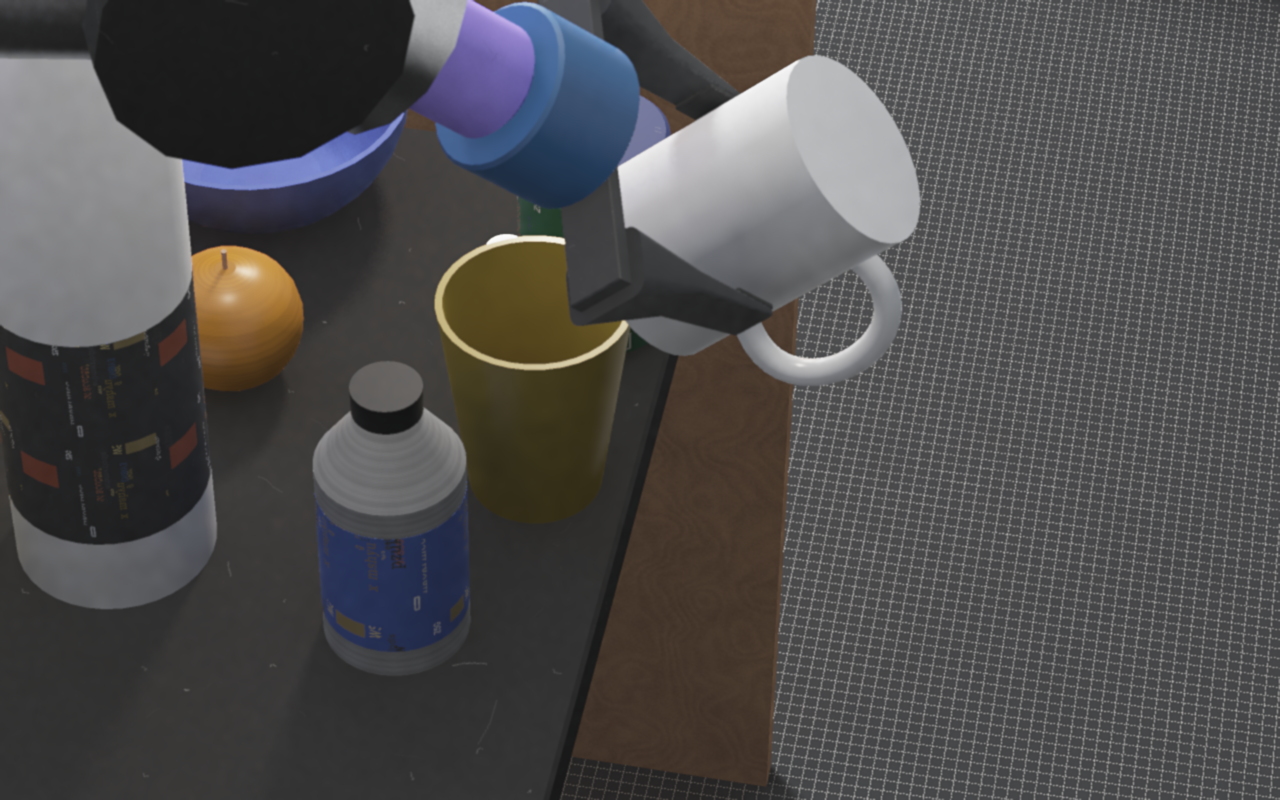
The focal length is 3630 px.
i need the depth for the spot at (493,3)
Answer in cm.
210 centimetres
Find the distance between the spot at (1158,285) and the camera. Answer in cm.
291 centimetres
camera to the mug located at (782,208) longer than camera to the bottle located at (392,528)? Answer yes or no.
no
Can you estimate how far the bottle located at (392,528) is from the mug located at (782,208)? Answer in cm.
31 centimetres
